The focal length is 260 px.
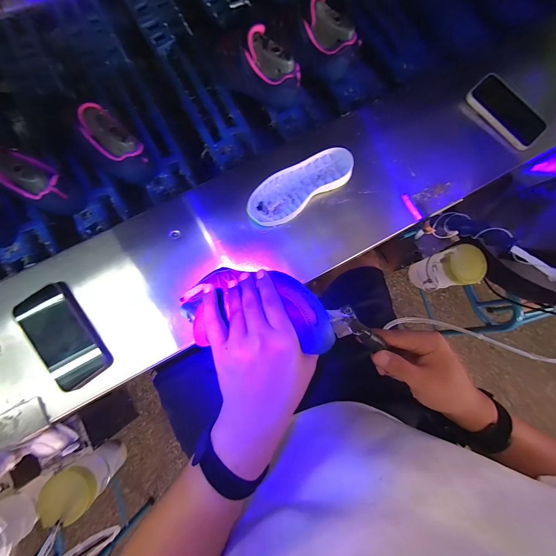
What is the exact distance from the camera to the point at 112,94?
1.760 ft

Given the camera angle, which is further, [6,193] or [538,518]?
[6,193]

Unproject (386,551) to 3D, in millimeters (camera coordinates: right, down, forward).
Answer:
(89, 224, 210)

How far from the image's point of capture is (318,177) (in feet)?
1.50

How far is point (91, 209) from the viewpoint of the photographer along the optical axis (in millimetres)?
485

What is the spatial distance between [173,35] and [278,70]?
0.926 feet

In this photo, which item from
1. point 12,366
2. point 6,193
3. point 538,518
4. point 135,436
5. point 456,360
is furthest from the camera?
point 135,436

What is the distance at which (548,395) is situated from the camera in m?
1.18

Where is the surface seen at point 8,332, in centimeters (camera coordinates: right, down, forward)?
(-43.2, 8.8, 41.1)

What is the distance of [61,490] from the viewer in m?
0.42

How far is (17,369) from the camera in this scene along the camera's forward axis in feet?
1.34

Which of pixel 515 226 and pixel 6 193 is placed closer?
pixel 6 193

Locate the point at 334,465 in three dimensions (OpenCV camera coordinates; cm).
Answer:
(6.9, 23.1, 31.6)

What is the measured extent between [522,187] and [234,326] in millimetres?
775

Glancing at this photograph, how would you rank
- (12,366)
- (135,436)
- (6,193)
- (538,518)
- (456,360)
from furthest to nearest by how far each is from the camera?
(135,436)
(6,193)
(12,366)
(456,360)
(538,518)

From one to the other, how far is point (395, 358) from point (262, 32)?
1.821 ft

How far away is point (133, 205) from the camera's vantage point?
487 millimetres

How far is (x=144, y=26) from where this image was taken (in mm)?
547

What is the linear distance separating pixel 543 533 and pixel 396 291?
109.2 centimetres

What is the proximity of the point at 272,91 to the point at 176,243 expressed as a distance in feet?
1.17

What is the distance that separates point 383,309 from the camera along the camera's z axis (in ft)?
1.95

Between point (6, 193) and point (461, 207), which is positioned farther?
point (461, 207)

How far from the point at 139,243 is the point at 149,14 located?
0.50m
